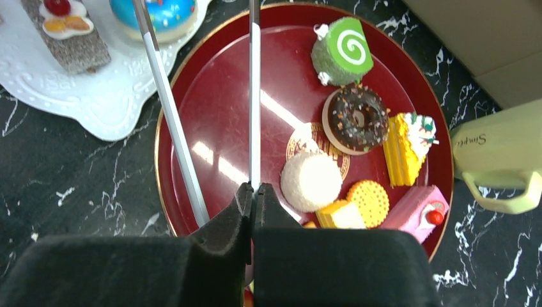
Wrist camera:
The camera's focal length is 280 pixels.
the chocolate donut distance to camera: 0.27 metres
the chocolate donut aperture needed: 0.06 metres
the yellow cake at (409, 142) size along longest axis: 0.07 metres
the green roll width, estimated: 0.06 metres
estimated depth of the yellow cake at (409, 142): 0.27 metres
